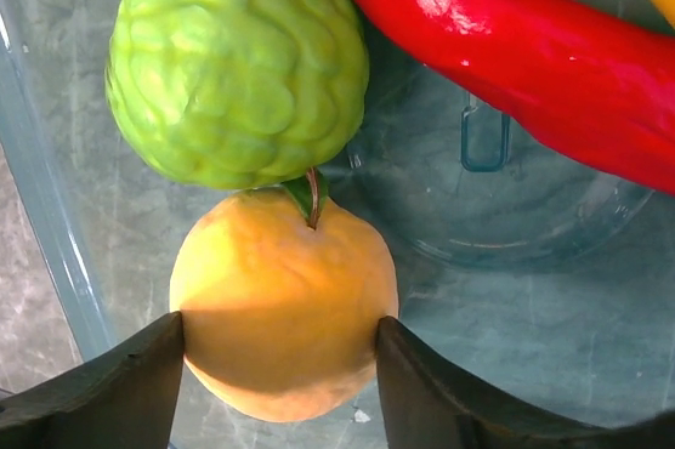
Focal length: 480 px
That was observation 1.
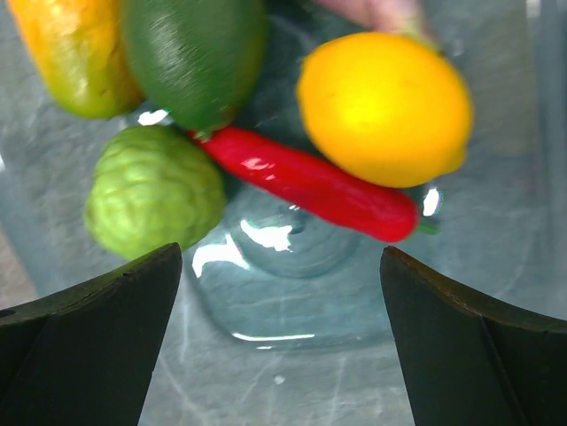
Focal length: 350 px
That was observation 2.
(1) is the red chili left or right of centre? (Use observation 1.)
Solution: Right
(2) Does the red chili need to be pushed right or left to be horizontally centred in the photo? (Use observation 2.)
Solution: Left
